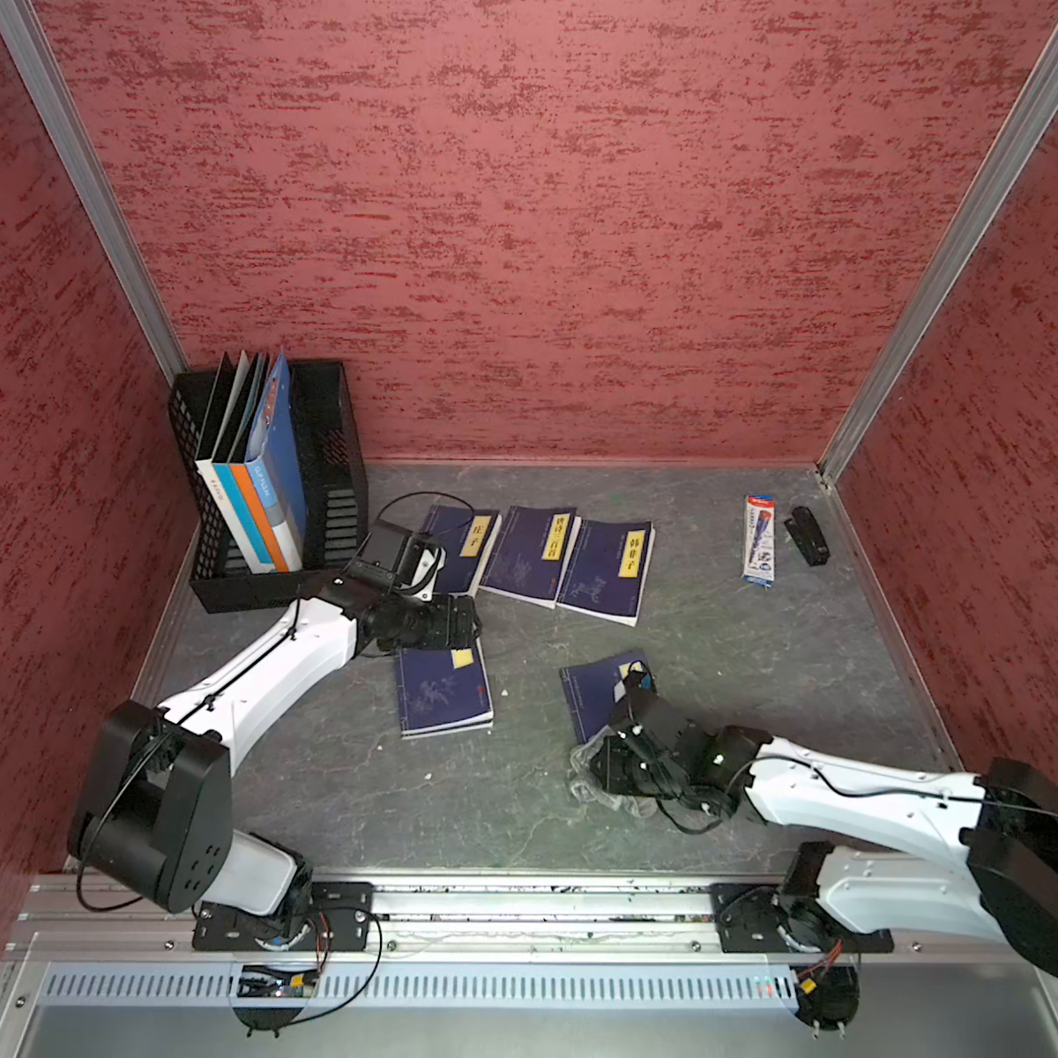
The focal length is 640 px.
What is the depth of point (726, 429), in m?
1.192
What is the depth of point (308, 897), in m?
0.687
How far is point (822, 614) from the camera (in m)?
1.032
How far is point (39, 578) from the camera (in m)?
0.780
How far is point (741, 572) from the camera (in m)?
1.077
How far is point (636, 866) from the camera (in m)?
0.796
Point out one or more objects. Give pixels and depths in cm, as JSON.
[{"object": "small black device", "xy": [802, 526], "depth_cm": 109.5}, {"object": "blue orange upright folder", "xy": [271, 477], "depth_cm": 83.6}, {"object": "white teal upright book", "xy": [219, 476], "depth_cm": 81.6}, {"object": "white blue pen box", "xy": [758, 560], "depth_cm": 108.0}, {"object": "black mesh file basket", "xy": [266, 450], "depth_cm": 80.7}, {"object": "slotted cable duct", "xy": [62, 986], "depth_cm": 71.4}]
